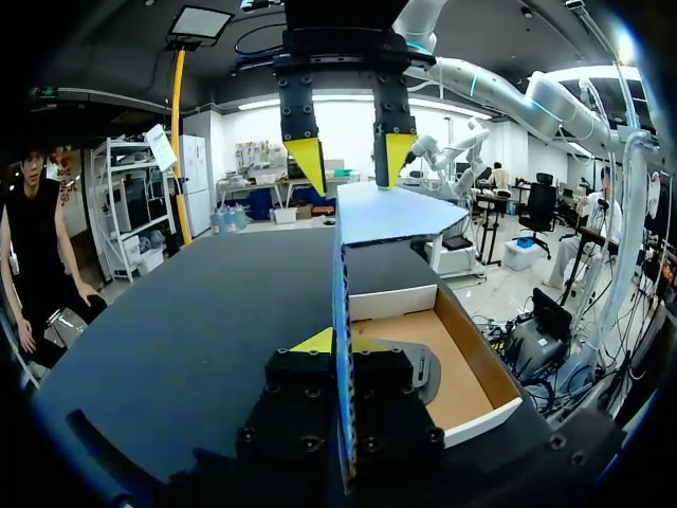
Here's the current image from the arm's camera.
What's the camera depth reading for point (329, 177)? about 14.5 feet
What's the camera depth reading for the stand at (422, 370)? about 0.6 feet
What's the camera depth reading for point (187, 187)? about 10.6 feet
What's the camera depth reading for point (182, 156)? about 9.9 feet
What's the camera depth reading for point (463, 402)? about 0.5 feet
